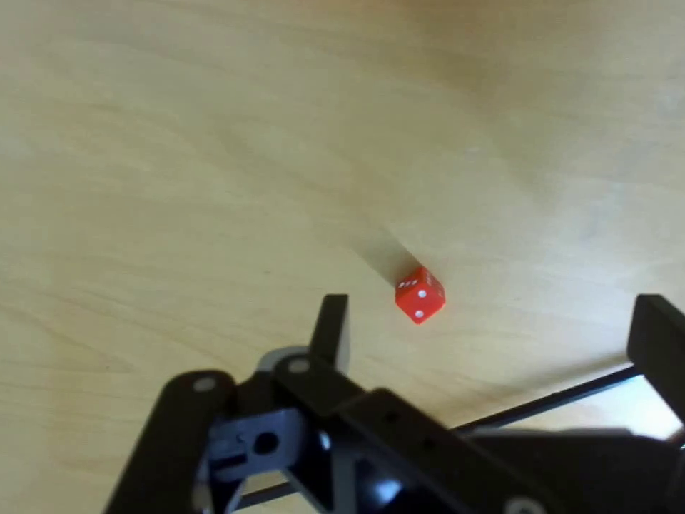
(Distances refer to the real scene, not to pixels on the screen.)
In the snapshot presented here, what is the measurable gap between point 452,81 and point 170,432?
0.490 ft

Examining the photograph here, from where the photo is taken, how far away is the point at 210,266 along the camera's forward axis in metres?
0.232

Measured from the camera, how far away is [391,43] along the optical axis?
0.605 ft

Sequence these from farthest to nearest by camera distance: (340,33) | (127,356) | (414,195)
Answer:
(127,356) → (414,195) → (340,33)

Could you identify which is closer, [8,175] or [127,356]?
[8,175]

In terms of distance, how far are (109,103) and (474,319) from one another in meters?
0.171

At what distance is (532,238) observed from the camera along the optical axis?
21.0cm

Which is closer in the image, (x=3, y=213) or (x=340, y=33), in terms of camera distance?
(x=340, y=33)

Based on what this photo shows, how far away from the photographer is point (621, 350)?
0.230 metres

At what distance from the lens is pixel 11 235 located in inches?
9.26

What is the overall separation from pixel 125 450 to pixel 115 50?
20.0cm

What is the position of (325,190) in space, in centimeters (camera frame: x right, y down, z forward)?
(-0.7, -2.7, 21.1)

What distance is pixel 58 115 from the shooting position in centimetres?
21.0

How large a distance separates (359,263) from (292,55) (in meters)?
0.086

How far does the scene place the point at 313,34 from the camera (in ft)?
0.612

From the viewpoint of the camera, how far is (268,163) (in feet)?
0.685

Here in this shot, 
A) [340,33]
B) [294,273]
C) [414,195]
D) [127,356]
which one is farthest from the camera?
[127,356]

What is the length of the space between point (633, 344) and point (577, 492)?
0.090 metres

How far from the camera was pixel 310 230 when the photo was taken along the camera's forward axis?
0.720ft

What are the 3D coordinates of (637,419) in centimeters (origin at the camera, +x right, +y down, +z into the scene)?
(14.4, 8.0, 24.5)

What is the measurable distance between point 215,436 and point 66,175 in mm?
166

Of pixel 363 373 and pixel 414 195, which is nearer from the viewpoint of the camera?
pixel 414 195

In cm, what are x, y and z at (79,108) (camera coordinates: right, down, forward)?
(-9.9, -5.6, 20.8)
